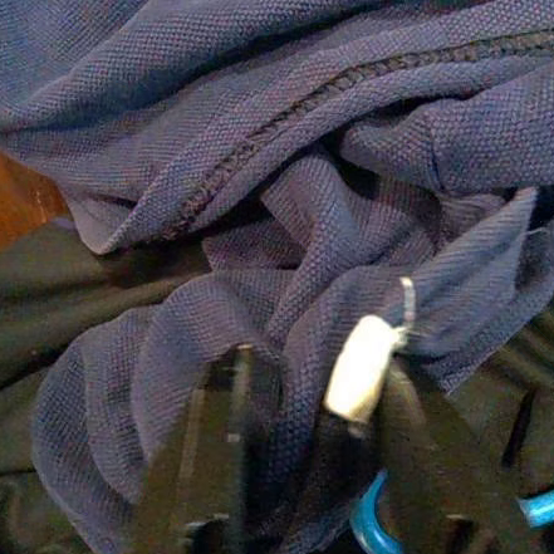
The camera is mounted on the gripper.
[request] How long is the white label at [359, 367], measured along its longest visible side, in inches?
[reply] 0.7 inches
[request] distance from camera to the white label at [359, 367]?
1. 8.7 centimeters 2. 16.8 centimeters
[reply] 1
